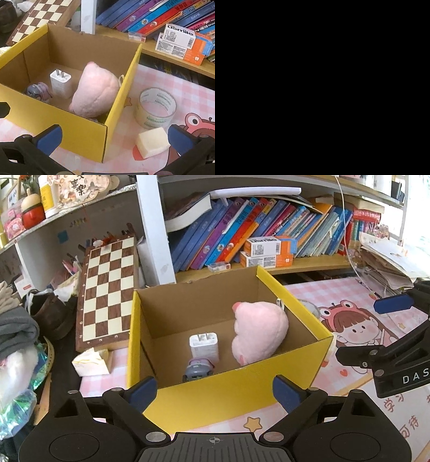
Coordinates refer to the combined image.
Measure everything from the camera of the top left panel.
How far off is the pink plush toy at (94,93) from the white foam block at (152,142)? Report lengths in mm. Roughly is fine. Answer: 129
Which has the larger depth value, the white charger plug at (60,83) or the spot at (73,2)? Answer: spot at (73,2)
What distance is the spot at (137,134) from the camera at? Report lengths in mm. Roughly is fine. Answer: 318
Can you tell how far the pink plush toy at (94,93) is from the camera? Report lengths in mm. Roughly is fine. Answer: 267
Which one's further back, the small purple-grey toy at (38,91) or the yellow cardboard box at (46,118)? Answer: small purple-grey toy
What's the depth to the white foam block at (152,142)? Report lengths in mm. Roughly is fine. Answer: 275
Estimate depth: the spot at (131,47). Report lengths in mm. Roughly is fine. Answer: 349
